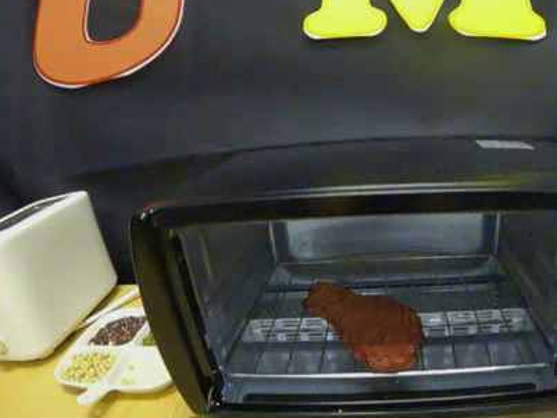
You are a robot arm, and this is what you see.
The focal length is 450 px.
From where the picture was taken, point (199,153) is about 59.1cm away.
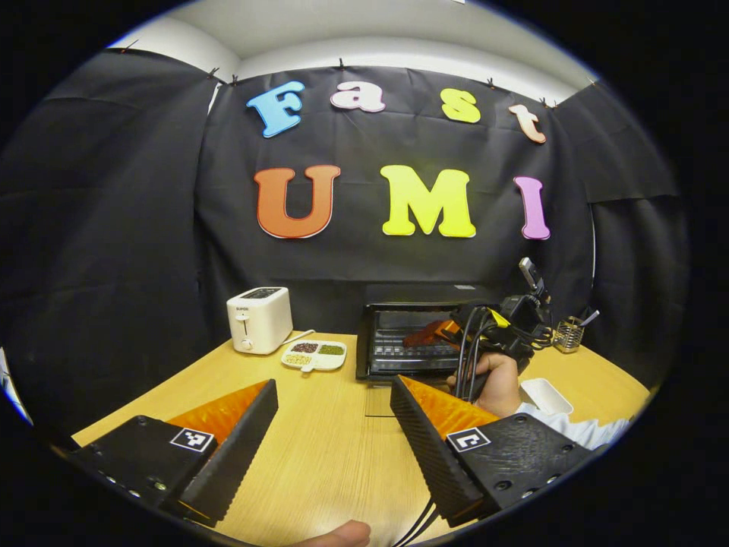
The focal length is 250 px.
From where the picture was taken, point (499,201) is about 76.0cm away.
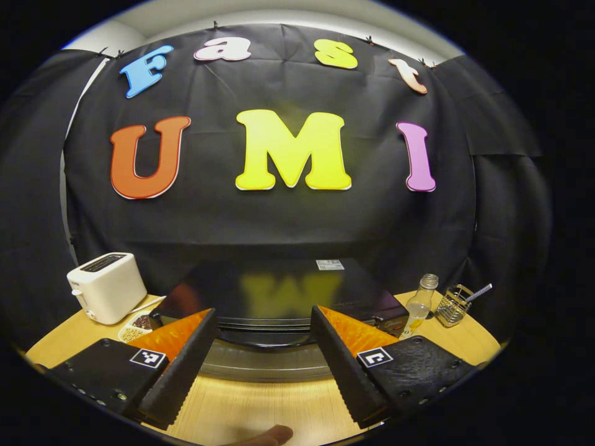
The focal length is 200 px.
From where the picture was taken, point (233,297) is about 22.2cm away.
